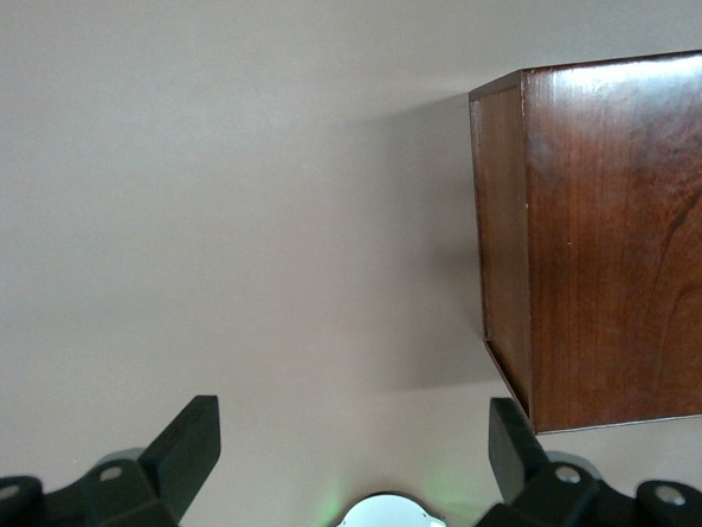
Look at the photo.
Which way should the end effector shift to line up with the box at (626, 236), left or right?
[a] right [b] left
a
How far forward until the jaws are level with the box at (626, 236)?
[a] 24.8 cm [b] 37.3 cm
a
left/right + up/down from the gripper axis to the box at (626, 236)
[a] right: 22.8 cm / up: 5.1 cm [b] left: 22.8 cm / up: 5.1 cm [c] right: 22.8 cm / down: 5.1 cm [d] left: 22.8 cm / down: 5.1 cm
a
